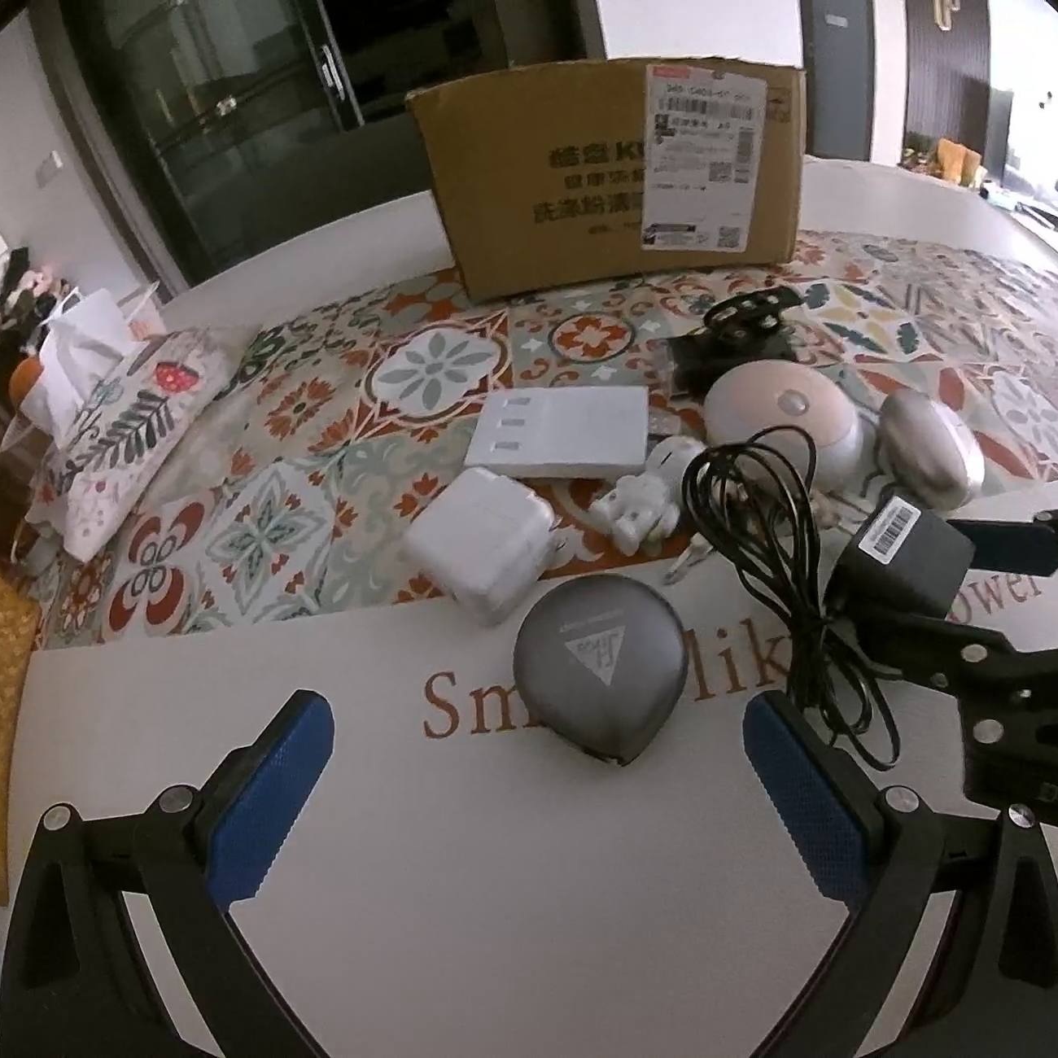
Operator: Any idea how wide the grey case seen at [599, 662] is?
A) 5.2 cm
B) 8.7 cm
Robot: A
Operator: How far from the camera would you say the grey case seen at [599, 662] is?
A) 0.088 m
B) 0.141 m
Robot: B
